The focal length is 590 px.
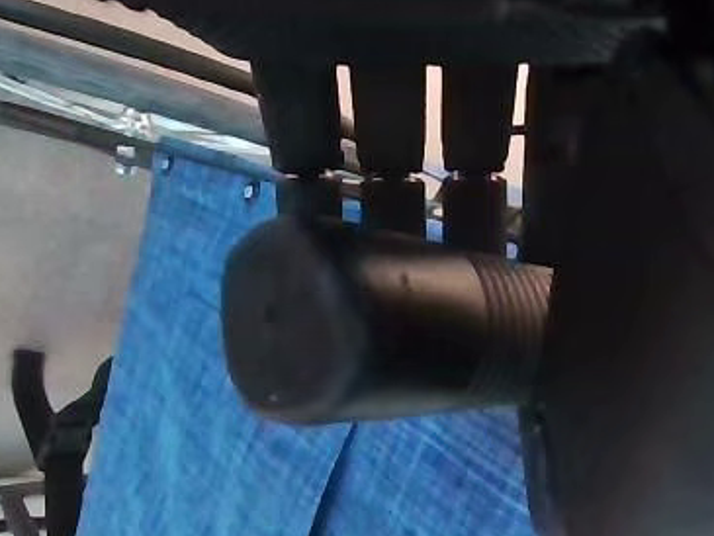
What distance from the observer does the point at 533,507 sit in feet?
0.260

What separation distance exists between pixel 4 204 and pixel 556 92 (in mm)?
850

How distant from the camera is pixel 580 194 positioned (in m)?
0.064

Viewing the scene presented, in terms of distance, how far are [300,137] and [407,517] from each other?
0.163 m

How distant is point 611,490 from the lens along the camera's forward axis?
63mm

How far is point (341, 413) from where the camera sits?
0.077 meters

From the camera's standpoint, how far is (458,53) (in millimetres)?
68

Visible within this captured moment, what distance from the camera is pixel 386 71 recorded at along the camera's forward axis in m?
0.117

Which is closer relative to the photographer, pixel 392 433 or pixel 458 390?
pixel 458 390

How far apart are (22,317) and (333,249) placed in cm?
90.1

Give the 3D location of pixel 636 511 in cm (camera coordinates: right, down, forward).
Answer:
(3.1, 2.7, 6.1)

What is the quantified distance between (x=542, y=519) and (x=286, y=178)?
0.277ft

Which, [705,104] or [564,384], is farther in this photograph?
[564,384]

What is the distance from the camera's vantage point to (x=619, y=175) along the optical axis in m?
0.057

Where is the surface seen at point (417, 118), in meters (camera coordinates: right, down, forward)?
(0.013, -0.032, 0.126)

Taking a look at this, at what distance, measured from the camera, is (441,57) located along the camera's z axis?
7.0 cm

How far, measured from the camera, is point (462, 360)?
0.250 ft

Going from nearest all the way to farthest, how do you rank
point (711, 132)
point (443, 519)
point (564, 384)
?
point (711, 132), point (564, 384), point (443, 519)

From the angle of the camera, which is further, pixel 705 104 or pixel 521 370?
pixel 521 370

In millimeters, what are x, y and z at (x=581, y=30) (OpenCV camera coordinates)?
(22, -23, 55)

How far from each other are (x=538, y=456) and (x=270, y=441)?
231mm

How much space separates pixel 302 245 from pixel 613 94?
43mm

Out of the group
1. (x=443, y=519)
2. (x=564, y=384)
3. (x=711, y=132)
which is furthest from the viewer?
(x=443, y=519)
